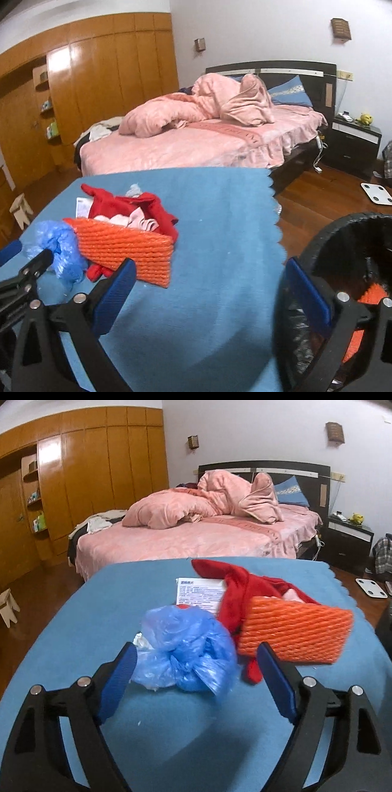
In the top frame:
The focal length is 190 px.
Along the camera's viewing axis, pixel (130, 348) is 13cm out.
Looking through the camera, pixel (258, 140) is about 84cm away.
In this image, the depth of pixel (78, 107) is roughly 223cm.
